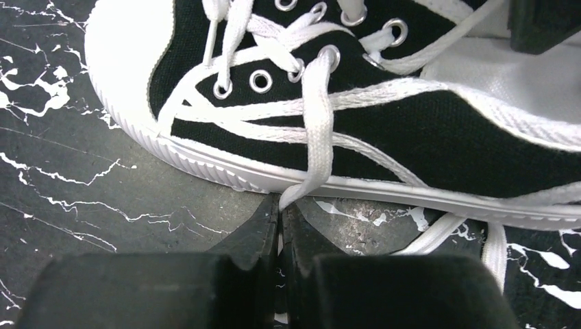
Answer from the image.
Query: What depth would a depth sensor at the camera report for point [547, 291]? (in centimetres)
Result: about 15.0 centimetres
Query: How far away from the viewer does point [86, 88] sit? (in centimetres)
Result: about 16.2 centimetres
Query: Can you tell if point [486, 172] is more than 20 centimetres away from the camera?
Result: no
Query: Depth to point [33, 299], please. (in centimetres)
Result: about 3.1 centimetres
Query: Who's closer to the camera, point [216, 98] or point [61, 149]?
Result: point [216, 98]
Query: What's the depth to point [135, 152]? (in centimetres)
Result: about 15.7 centimetres
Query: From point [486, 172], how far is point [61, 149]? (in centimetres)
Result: about 19.4 centimetres
